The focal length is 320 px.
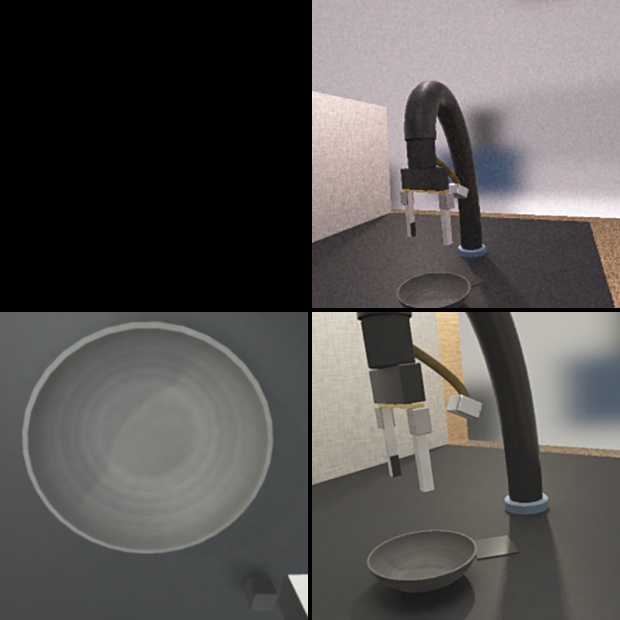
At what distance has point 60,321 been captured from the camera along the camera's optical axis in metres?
0.204

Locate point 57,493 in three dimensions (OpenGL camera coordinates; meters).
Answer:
(-0.067, -0.019, -0.224)

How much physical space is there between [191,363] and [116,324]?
0.055m

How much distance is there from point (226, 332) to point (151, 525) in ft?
0.493

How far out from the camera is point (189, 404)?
225mm

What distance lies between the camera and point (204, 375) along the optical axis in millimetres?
207

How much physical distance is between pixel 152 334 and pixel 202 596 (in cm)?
25.2

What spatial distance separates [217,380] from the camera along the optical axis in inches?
8.06

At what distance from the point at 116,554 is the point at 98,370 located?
0.544ft

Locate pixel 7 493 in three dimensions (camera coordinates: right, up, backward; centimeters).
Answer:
(-11.8, -2.2, -25.8)

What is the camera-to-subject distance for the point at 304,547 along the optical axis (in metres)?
0.292

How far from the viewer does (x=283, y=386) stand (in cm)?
22.6

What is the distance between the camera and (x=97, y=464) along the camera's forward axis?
0.242 metres

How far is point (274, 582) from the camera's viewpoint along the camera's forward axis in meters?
0.311

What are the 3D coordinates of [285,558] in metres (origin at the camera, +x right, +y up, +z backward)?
(0.125, -0.088, -0.297)

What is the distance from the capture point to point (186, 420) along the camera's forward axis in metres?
0.231
